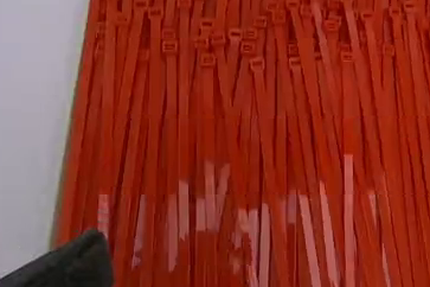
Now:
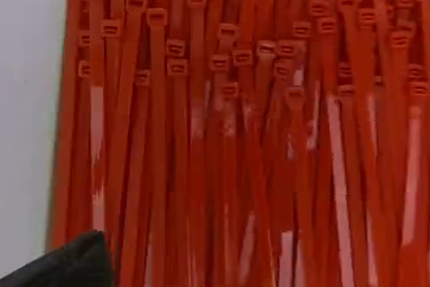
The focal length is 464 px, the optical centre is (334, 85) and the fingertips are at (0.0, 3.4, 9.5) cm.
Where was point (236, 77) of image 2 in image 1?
[213, 51]
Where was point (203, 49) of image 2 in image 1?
[188, 37]
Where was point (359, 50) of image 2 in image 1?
[303, 34]
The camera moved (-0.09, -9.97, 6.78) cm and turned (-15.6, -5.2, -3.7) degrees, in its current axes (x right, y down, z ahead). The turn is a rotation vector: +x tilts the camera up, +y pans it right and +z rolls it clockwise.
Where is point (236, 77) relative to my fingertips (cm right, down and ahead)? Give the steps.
Match in image 1: (213, 51)
Lens distortion: small
With the camera's turn undone = (213, 51) rotated by (15.6, 5.2, 3.7) degrees = (258, -87)
Disparity in y = -87 - 77 = -164 px
Pixels from centre = -87 - 85 = -172 px
Depth = (focal length * move down - pixels from centre * move ahead) / disparity = (464 * (-9.97) - (-172) * 6.78) / (-164) = (-4626.08 - (-1166.16)) / (-164) = -3459.92 / (-164) = 21.1 cm
Right of the camera = (x - centre x) * depth / focal length = (236 - 334) * 21.1 / 464 = -4.5 cm
Down from the camera = (y - centre y) * depth / focal length = (77 - 85) * 21.1 / 464 = -0.4 cm
Offset = (right, down, depth) - fingertips = (-4.5, -0.4, 21.1) - (0.0, 3.4, 9.5) = (-4.5, -3.8, 11.6) cm
Would the fingertips close on that exact spot? no
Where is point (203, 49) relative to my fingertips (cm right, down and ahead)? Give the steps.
Match in image 1: (188, 37)
Lens distortion: small
With the camera's turn undone = (188, 37) rotated by (15.6, 5.2, 3.7) degrees = (233, -104)
Disparity in y = -104 - 49 = -153 px
Pixels from centre = -104 - 85 = -189 px
Depth = (focal length * move down - pixels from centre * move ahead) / disparity = (464 * (-9.97) - (-189) * 6.78) / (-153) = (-4626.08 - (-1281.42)) / (-153) = -3344.66 / (-153) = 21.9 cm
Right of the camera = (x - centre x) * depth / focal length = (203 - 334) * 21.9 / 464 = -6.2 cm
Down from the camera = (y - centre y) * depth / focal length = (49 - 85) * 21.9 / 464 = -1.7 cm
Offset = (right, down, depth) - fingertips = (-6.2, -1.7, 21.9) - (0.0, 3.4, 9.5) = (-6.2, -5.1, 12.4) cm
Would the fingertips close on that exact spot? no
